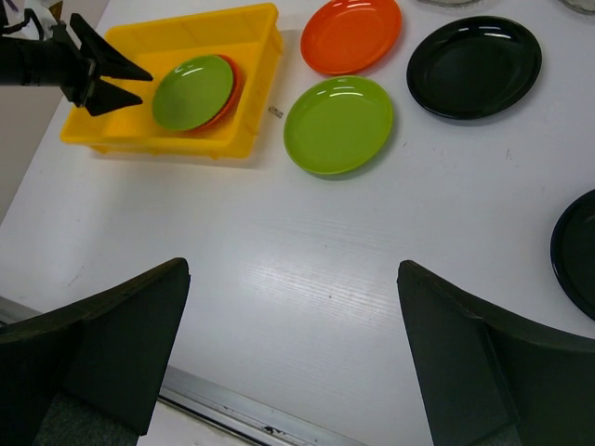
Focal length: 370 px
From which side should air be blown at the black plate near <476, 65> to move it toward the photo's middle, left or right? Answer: right
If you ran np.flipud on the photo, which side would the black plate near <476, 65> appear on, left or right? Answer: right
